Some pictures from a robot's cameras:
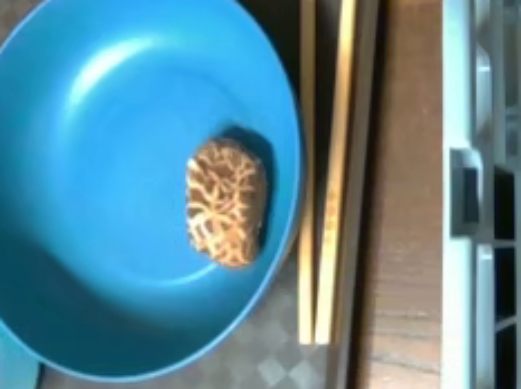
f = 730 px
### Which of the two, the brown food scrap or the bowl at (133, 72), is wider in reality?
the bowl

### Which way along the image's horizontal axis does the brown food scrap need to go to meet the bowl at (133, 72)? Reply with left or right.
left

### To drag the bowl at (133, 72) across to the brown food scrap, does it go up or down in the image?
down

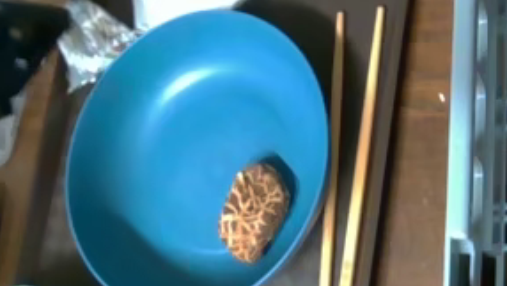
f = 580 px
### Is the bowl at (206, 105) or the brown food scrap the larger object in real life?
the bowl

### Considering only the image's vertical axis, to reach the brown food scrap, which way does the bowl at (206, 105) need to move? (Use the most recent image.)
down

